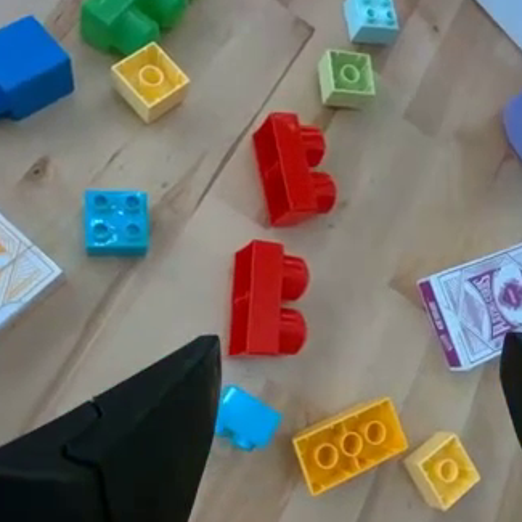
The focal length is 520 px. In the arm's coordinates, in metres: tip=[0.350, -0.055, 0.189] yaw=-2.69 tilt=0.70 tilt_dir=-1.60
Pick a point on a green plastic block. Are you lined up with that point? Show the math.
Green plastic block: at (347, 73)
Spot straight below the gripper: (207, 383)
Gap right in the image ≈ 0.081 m
Gap up in the image ≈ 0.209 m
Image right, in the arm's axes = (cos(yaw), sin(yaw)) = (cos(-2.69), sin(-2.69)) = (-0.900, -0.436)
Image up, in the arm's axes = (-sin(yaw), cos(yaw)) = (0.436, -0.900)
Move = gap right * image right + gap up * image up = 0.081 * (-0.900, -0.436) + 0.209 * (0.436, -0.900) = (0.018, -0.223) m
New position = tip + move = (0.350, -0.055) + (0.018, -0.223) = (0.368, -0.278) m
Distance to move = sqrt(0.018^2 + (-0.223)^2) = 0.224 m
Lined up (within 0.02 m)? 0.224 >= 0.02, so no
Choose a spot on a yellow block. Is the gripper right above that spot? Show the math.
Yellow block: at (444, 473)
Spot straight below the gripper: (207, 383)
Gap right in the image ≈ 0.143 m
Gap up in the image ≈ -0.052 m
Image right, in the arm's axes = (cos(yaw), sin(yaw)) = (cos(-2.69), sin(-2.69)) = (-0.900, -0.436)
Image up, in the arm's axes = (-sin(yaw), cos(yaw)) = (0.436, -0.900)
Move = gap right * image right + gap up * image up = 0.143 * (-0.900, -0.436) + (-0.052) * (0.436, -0.900) = (-0.151, -0.016) m
New position = tip + move = (0.350, -0.055) + (-0.151, -0.016) = (0.199, -0.071) m
Distance to move = sqrt((-0.151)^2 + (-0.016)^2) = 0.152 m
Lined up (within 0.02 m)? 0.152 >= 0.02, so no
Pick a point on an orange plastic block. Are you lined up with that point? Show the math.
Orange plastic block: at (354, 440)
Spot straight below the gripper: (207, 383)
Gap right in the image ≈ 0.083 m
Gap up in the image ≈ -0.031 m
Image right, in the arm's axes = (cos(yaw), sin(yaw)) = (cos(-2.69), sin(-2.69)) = (-0.900, -0.436)
Image up, in the arm's axes = (-sin(yaw), cos(yaw)) = (0.436, -0.900)
Move = gap right * image right + gap up * image up = 0.083 * (-0.900, -0.436) + (-0.031) * (0.436, -0.900) = (-0.088, -0.008) m
New position = tip + move = (0.350, -0.055) + (-0.088, -0.008) = (0.262, -0.063) m
Distance to move = sqrt((-0.088)^2 + (-0.008)^2) = 0.088 m
Lined up (within 0.02 m)? 0.088 >= 0.02, so no
